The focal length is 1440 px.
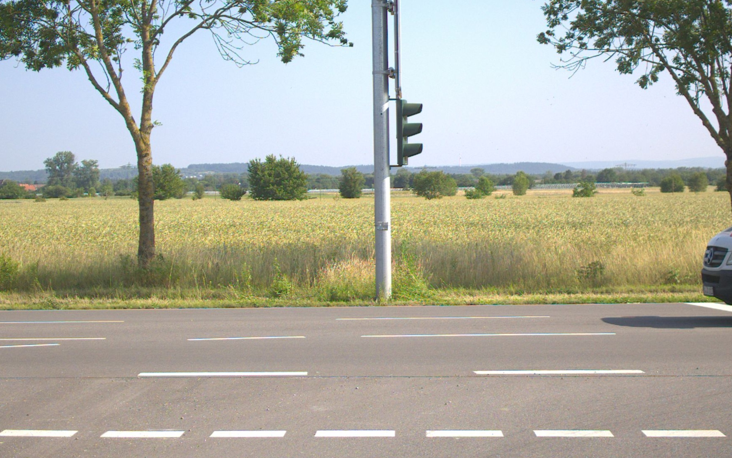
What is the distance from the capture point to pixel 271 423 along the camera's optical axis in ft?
32.9

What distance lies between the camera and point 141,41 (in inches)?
1340

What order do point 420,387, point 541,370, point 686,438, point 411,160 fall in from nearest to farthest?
point 686,438 < point 420,387 < point 541,370 < point 411,160

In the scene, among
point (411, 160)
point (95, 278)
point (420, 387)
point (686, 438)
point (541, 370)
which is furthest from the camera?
point (95, 278)

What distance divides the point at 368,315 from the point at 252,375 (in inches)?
329

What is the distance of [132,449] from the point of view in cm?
891

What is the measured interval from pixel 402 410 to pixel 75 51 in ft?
91.8

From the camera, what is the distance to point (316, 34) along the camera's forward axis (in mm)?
34467

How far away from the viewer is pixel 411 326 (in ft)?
61.0

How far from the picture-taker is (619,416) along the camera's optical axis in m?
10.3

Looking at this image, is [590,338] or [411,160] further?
[411,160]

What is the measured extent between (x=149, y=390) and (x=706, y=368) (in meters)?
5.18

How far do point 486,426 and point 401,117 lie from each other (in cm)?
1554

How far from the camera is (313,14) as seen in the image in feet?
110

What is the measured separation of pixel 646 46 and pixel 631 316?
63.9 ft

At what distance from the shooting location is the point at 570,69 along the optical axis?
34256 millimetres

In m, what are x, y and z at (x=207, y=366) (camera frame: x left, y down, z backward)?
(1.51, 1.30, -13.72)

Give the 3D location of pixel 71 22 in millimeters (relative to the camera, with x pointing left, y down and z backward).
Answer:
(6612, -4600, -32269)

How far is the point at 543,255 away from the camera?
121 feet

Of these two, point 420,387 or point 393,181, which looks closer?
point 420,387

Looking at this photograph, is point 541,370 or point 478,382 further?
point 541,370

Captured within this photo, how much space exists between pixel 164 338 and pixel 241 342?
115 centimetres

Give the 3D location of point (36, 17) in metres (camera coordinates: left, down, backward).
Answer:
(8.31, -5.30, -36.32)
